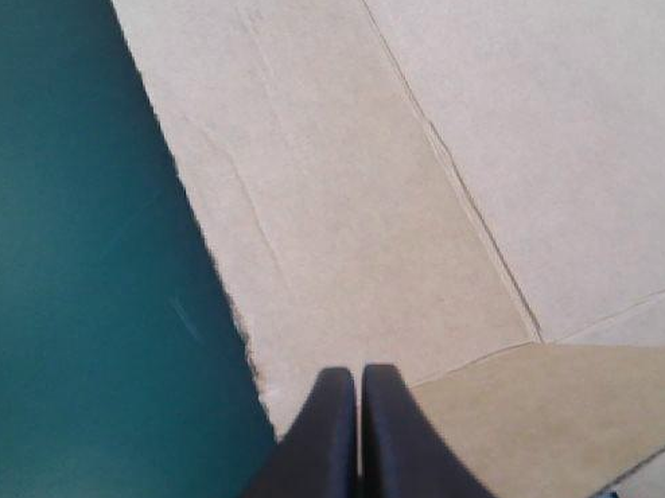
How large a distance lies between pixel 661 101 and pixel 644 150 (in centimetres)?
2.0

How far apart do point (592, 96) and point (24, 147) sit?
196 millimetres

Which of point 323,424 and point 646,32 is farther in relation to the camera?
point 646,32

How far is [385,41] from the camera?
0.784 feet

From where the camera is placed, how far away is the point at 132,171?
22.7 centimetres

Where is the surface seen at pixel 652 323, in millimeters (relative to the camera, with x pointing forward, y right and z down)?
(207, 100, 23)

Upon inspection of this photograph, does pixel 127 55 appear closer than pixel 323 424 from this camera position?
No

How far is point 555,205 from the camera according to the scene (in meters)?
0.220

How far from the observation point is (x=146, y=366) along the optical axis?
209 millimetres

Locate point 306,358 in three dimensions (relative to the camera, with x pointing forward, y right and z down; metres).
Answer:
(0.207, -0.008, 0.034)

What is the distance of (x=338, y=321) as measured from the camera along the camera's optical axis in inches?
8.29

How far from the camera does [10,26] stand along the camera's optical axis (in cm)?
24.5

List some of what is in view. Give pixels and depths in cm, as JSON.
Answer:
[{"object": "teal-green cover", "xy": [50, 288], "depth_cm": 21.7}]

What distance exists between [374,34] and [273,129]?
52mm

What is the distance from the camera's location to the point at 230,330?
0.694 feet

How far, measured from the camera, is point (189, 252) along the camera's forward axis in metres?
0.219

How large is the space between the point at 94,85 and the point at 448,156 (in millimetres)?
126
